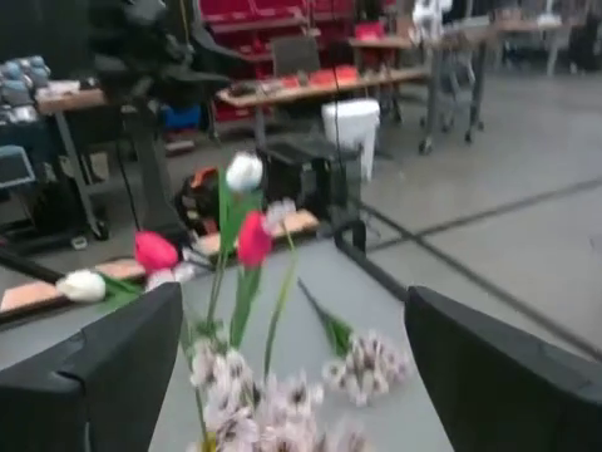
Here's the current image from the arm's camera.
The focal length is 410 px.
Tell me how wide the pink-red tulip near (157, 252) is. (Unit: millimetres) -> 39
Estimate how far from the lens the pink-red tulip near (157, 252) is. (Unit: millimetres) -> 381
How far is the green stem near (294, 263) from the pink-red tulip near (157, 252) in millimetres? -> 511
